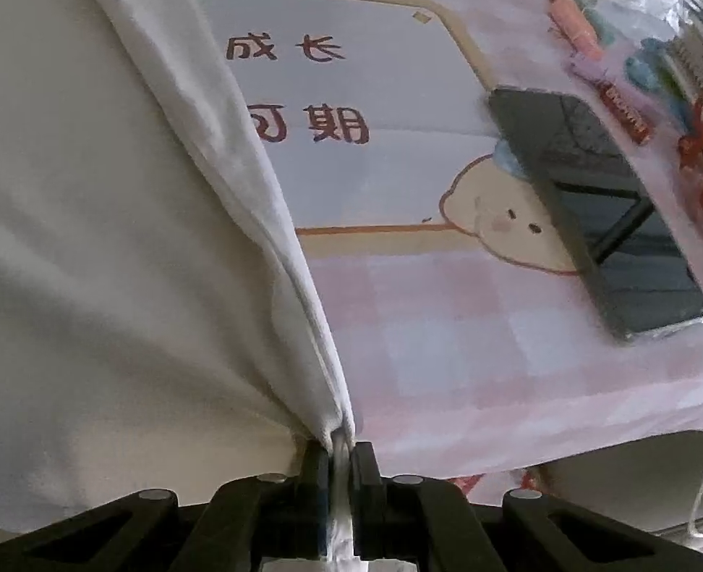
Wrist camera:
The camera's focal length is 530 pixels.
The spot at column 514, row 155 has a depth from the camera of 0.257 m.
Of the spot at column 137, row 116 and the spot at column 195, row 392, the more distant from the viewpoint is the spot at column 137, row 116.
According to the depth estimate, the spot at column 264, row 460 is 0.140 m from the camera.
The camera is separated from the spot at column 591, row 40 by 0.347 m.
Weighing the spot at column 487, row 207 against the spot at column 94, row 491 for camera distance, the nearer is the spot at column 94, row 491.
